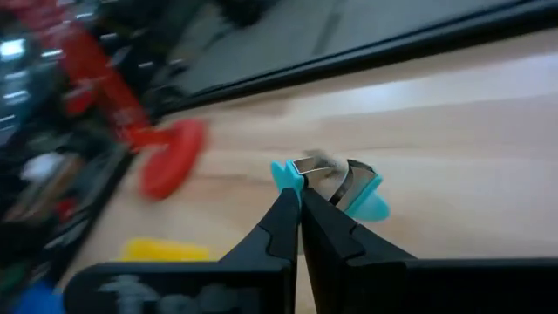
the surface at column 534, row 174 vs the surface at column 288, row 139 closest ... the surface at column 534, row 174
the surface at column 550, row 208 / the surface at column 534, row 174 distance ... 2.1cm
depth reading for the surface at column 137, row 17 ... 397.6cm
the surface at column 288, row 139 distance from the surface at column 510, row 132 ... 18.9cm
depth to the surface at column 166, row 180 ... 41.6cm
